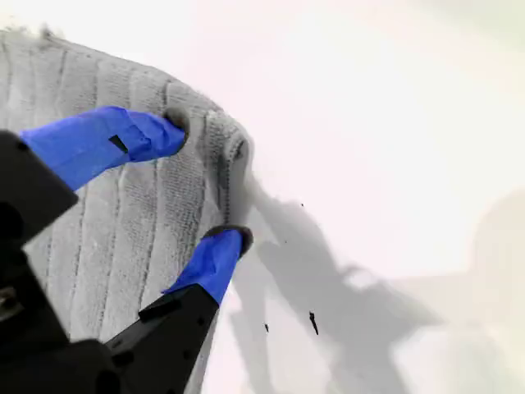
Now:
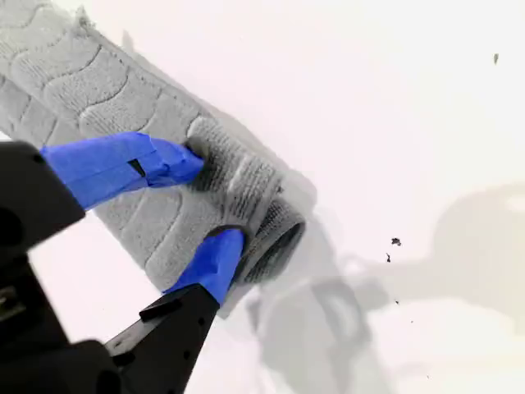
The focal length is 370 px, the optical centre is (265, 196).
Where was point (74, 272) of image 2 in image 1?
out of view
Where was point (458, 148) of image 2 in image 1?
out of view
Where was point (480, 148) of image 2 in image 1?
out of view
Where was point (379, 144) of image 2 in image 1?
out of view
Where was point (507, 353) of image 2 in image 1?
out of view
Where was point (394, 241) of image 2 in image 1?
out of view
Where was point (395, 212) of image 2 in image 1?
out of view
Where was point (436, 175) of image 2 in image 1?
out of view
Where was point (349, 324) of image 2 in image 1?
out of view
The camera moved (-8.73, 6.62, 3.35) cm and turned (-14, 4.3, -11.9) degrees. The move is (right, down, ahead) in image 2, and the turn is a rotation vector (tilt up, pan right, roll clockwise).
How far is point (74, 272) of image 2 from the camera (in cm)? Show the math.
Same point in image 1: out of view, so can't triangulate
Depth ≈ 25.1 cm
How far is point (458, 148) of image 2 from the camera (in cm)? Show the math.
Same point in image 1: out of view, so can't triangulate
Depth ≈ 12.9 cm
